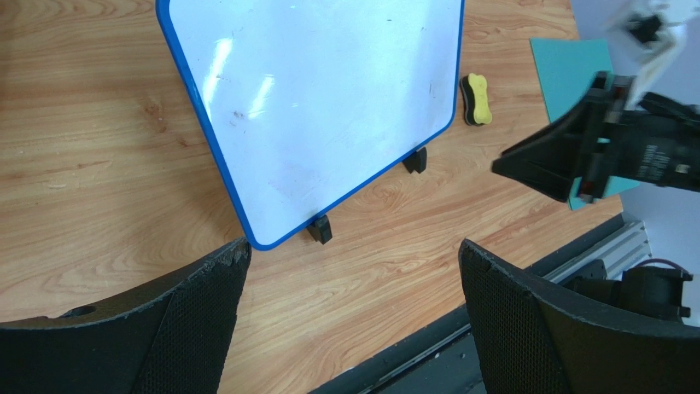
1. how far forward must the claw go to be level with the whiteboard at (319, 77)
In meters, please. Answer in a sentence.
Along the tool axis, the whiteboard sits beyond the tool tip by 0.156m.
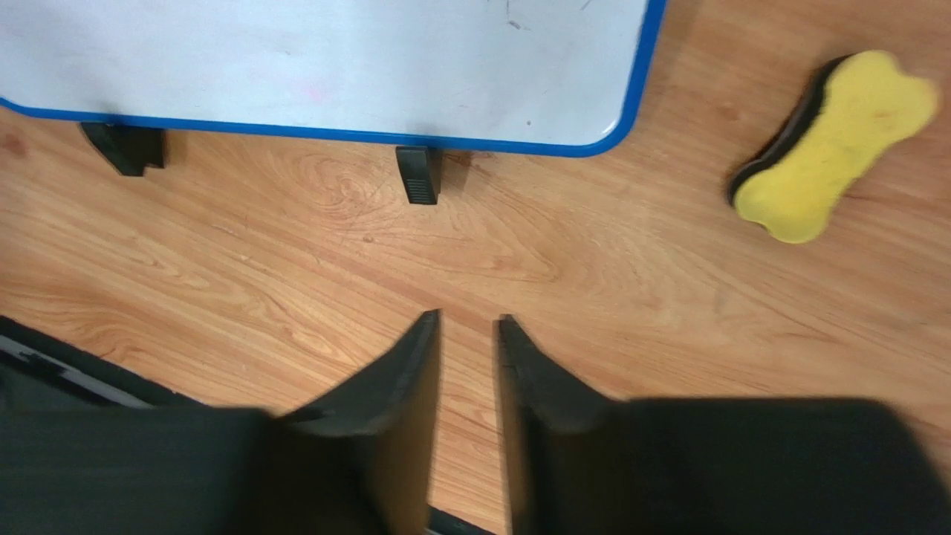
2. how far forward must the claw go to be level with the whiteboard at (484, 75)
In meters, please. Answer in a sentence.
Along the tool axis, the whiteboard sits beyond the tool tip by 0.083m.
